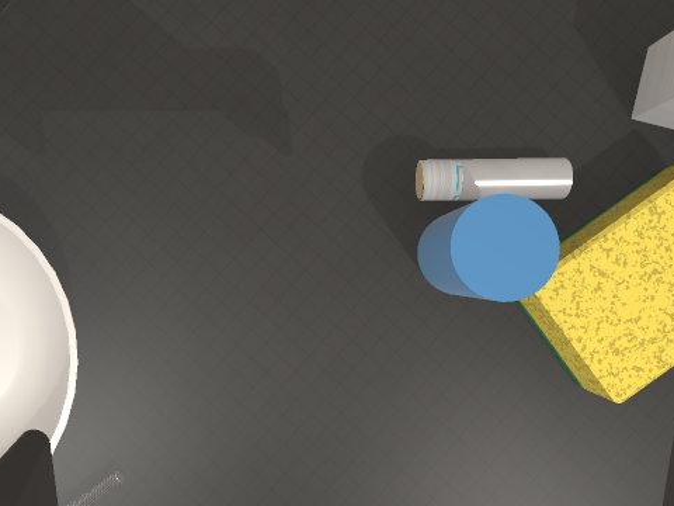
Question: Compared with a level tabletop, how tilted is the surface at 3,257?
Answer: 40 deg

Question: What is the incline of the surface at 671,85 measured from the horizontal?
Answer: 90 deg

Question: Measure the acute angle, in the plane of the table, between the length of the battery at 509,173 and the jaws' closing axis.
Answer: 0 deg

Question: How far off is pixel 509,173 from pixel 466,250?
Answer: 6 cm

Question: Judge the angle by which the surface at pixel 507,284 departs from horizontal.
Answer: 0 deg

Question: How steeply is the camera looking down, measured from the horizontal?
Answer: 86 deg

